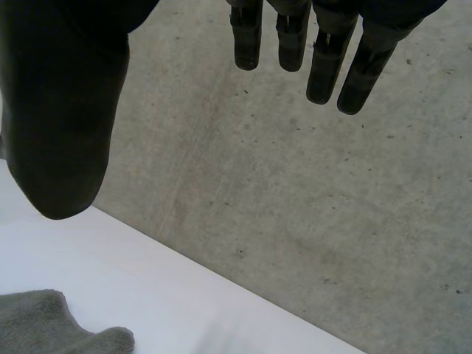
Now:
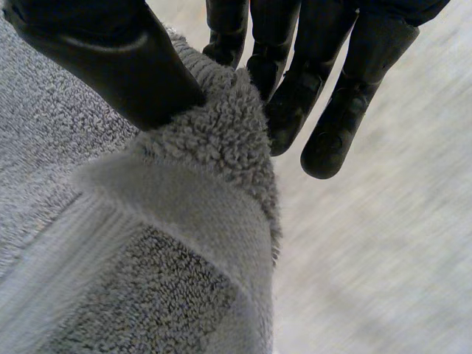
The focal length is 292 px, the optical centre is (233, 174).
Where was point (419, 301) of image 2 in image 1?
[354, 221]
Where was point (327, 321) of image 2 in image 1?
[302, 257]
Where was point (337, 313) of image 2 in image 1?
[307, 250]
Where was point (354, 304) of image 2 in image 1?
[316, 239]
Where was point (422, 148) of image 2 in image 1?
[327, 119]
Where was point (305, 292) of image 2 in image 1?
[282, 244]
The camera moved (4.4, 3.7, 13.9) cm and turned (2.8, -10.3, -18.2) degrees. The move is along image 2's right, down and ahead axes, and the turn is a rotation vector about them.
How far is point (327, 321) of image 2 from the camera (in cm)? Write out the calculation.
In image 1: (302, 257)
Lens distortion: small
Without the rotation = (302, 257) rotated by (-2.8, 10.3, 18.2) degrees = (327, 305)
Shift in y = 305 - 321 = -16 px
Pixels from centre = 305 - 174 = 131 px
Depth = (focal length × move down - pixels from centre × move ahead) / shift = (292 × 3.7 - 131 × 13.9) / (-16) = (1080.4 - 1820.9) / (-16) = -740.5 / (-16) = 46.3 cm
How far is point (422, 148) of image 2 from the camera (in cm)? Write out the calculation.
In image 1: (327, 119)
Lens distortion: small
Without the rotation = (327, 119) rotated by (-2.8, 10.3, 18.2) degrees = (399, 173)
Shift in y = 173 - 148 = 25 px
Pixels from centre = 173 - 174 = -1 px
Depth = (focal length × move down - pixels from centre × move ahead) / shift = (292 × 3.7 - (-1) × 13.9) / 25 = (1080.4 - (-13.9)) / 25 = 1094.3 / 25 = 43.8 cm
